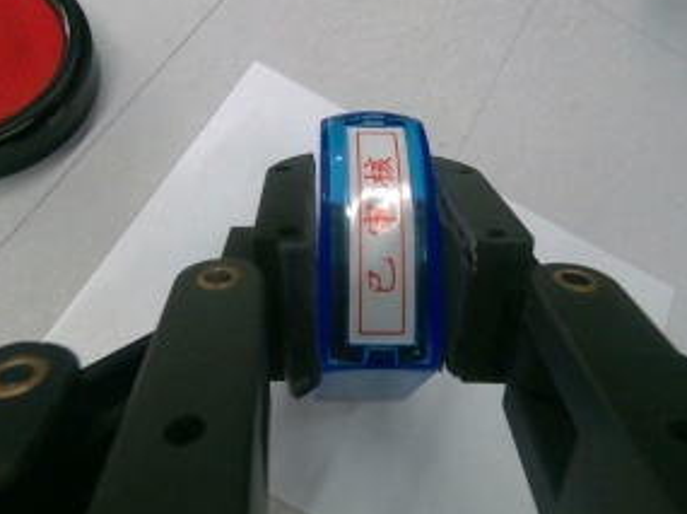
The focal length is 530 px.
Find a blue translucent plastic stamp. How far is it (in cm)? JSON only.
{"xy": [379, 257], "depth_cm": 8.0}
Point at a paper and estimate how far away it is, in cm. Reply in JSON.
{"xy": [394, 469], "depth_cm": 12.8}
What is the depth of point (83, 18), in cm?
14.5
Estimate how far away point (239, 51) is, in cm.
16.4
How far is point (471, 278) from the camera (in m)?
0.080
